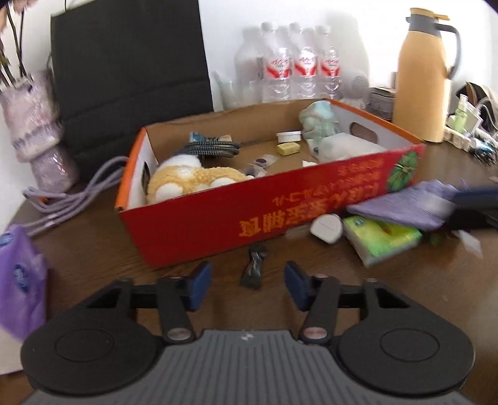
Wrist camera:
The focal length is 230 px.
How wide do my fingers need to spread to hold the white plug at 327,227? 2.9 centimetres.
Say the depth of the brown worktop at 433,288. 14.0 centimetres.
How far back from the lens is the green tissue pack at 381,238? 17.0 centimetres.
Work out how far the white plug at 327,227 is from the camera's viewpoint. 19.8 centimetres.
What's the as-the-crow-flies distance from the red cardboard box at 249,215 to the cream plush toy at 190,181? 6.2 centimetres.
